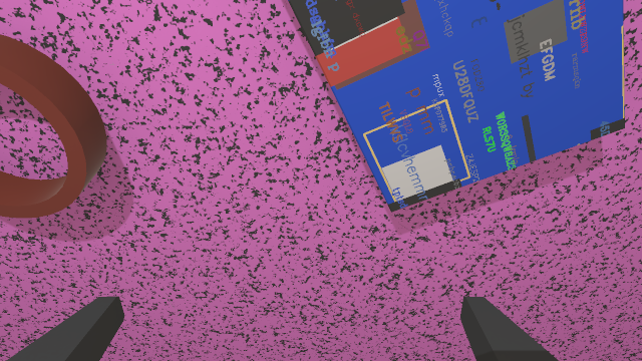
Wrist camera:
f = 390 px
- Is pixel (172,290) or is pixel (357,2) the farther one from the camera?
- Checking pixel (172,290) against pixel (357,2), the farther from the camera turns out to be pixel (172,290).
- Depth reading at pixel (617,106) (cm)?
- The camera sees pixel (617,106) at a depth of 18.0 cm.
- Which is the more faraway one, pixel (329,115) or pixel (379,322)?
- Comparing how far pixel (329,115) and pixel (379,322) are from the camera, the farther is pixel (379,322).
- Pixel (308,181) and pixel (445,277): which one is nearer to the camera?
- Comparing how far pixel (308,181) and pixel (445,277) are from the camera, the nearer is pixel (308,181).
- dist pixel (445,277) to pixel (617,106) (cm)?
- A straight line from pixel (445,277) to pixel (617,106) would be 15.5 cm long.
